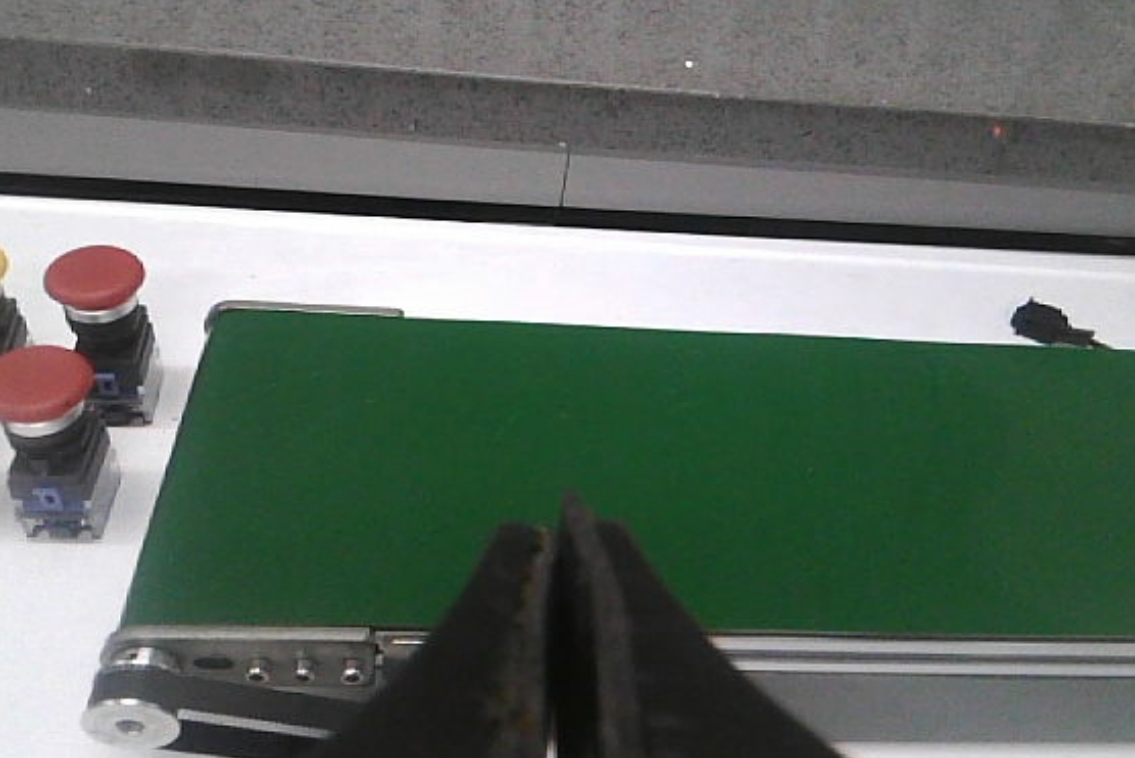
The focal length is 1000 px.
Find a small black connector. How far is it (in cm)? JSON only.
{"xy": [1040, 321], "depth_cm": 57.4}
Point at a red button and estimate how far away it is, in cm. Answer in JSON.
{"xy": [92, 278], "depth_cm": 41.3}
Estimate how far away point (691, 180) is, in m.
0.596
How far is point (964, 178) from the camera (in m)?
0.593
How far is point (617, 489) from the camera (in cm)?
37.0
